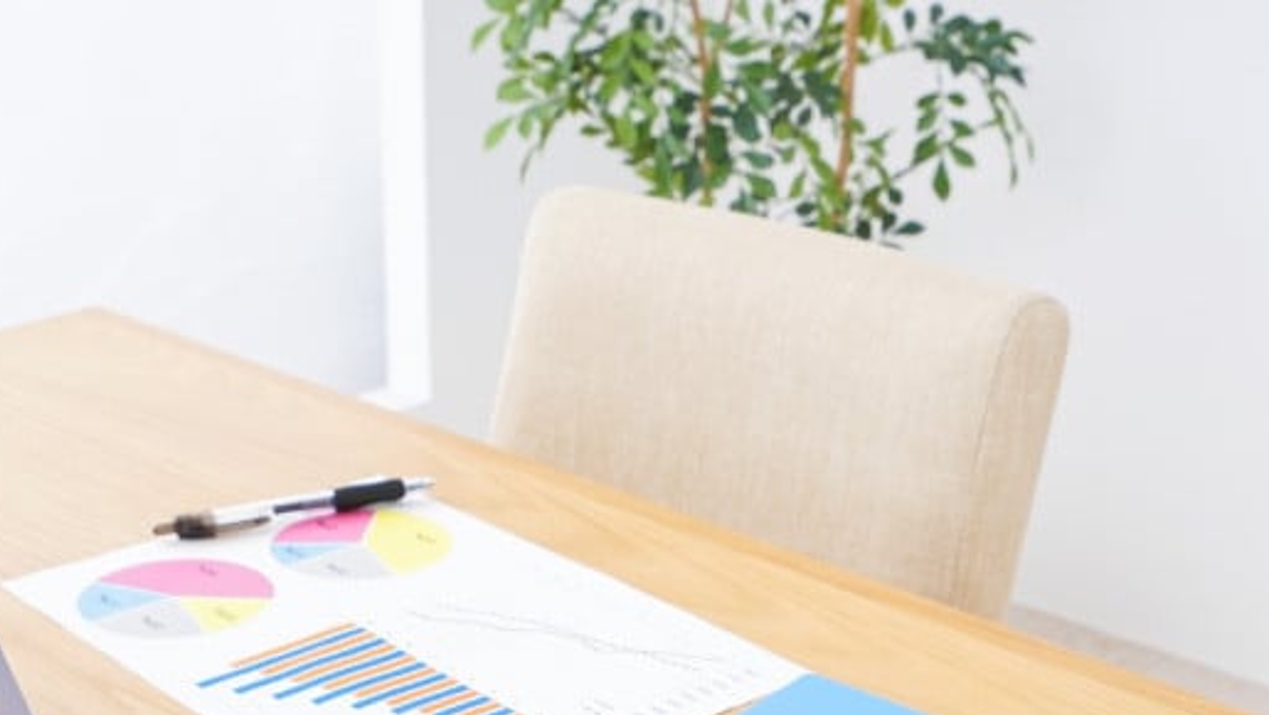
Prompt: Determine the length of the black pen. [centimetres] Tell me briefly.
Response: Approximately 13 cm.

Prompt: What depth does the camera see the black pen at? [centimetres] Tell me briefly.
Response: Approximately 150 cm.

